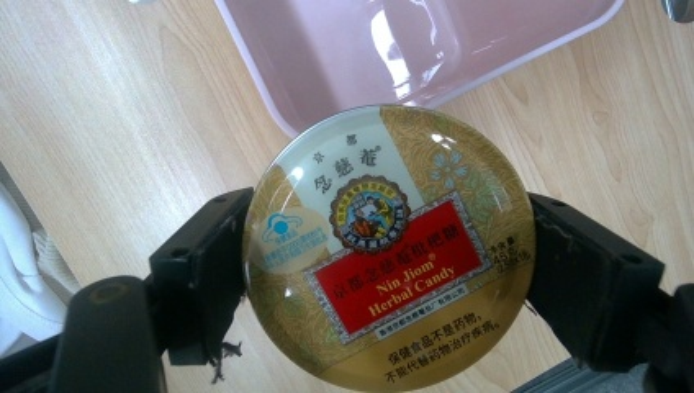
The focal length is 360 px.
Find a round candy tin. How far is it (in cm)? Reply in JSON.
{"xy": [388, 241], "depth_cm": 7.7}
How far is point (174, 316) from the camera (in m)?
0.067
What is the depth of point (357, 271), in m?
0.077
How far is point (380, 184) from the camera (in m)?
0.075
